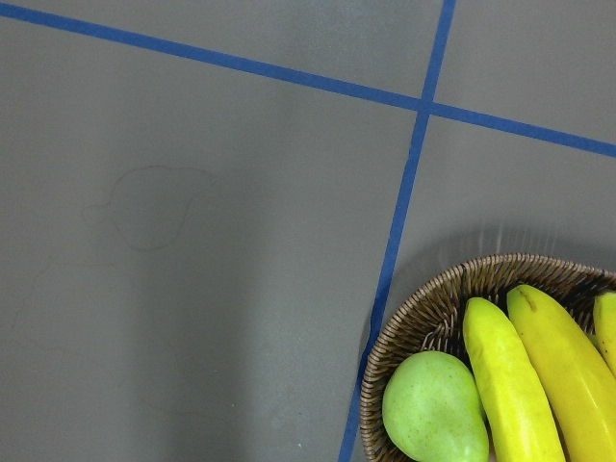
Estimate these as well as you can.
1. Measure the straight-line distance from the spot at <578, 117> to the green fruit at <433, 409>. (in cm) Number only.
26.0
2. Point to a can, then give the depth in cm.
not in view
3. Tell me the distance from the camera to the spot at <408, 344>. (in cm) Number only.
35.2
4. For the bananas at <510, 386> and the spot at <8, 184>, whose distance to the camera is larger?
spot at <8, 184>
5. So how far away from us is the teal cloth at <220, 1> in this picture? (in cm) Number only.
not in view
